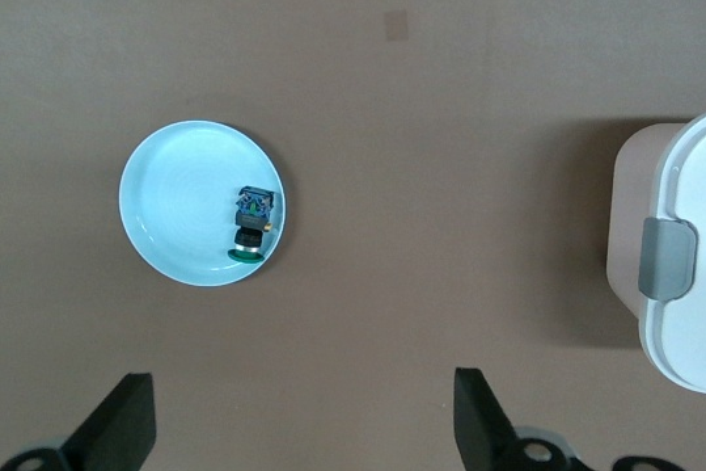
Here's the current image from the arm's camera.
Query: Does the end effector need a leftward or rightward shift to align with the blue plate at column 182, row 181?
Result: Left
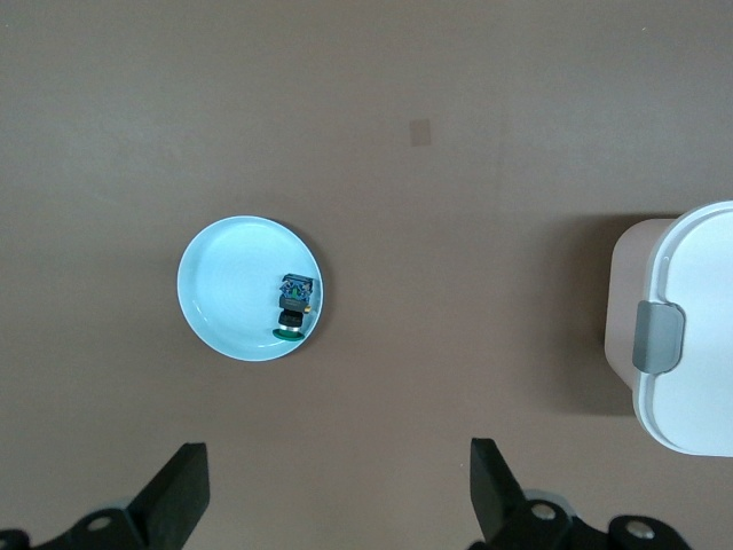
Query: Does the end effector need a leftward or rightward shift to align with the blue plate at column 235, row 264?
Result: Left
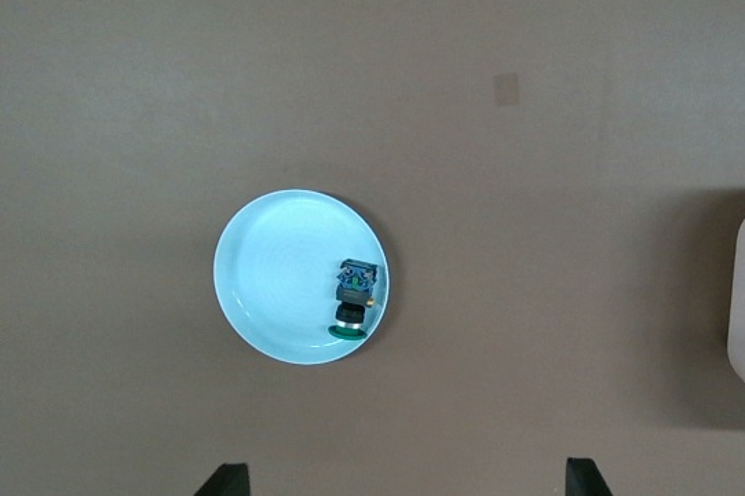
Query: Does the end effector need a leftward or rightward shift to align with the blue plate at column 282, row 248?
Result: Left
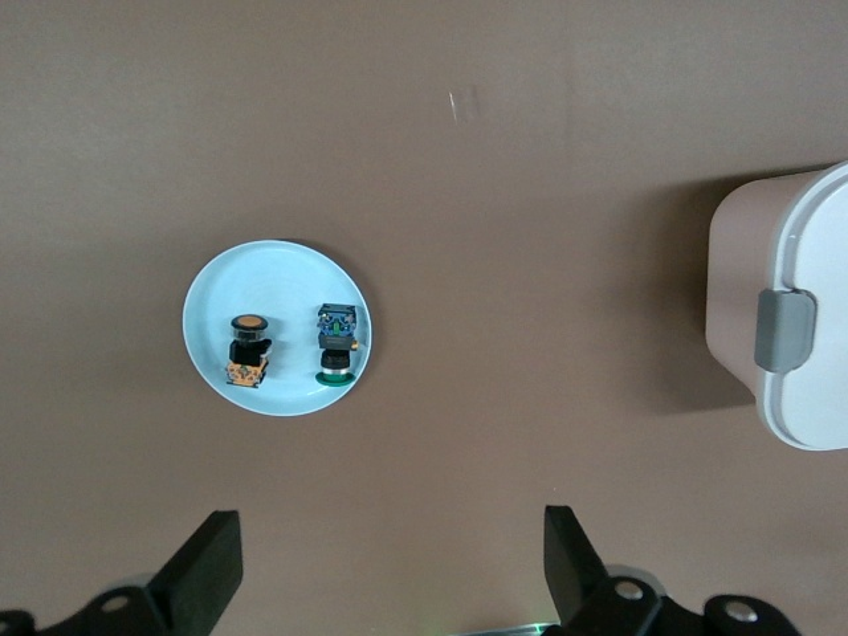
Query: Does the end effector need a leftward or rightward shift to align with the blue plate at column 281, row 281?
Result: Left
